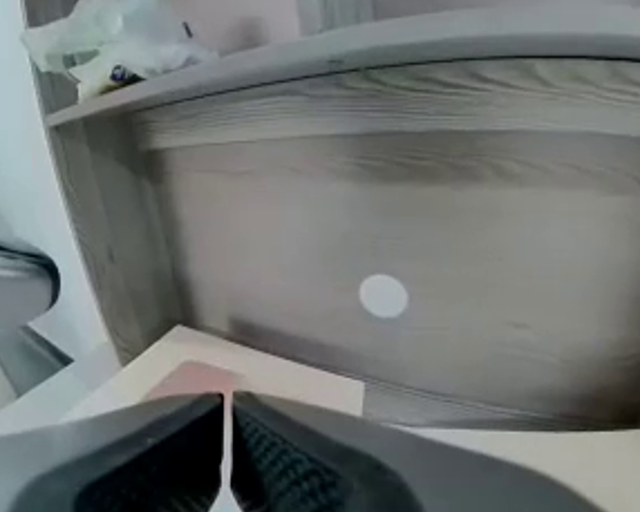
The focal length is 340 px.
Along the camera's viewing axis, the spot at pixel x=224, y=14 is 11.2 in out.
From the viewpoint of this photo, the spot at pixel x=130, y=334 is 15.8 in away.
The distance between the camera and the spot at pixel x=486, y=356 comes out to 13.1 in.
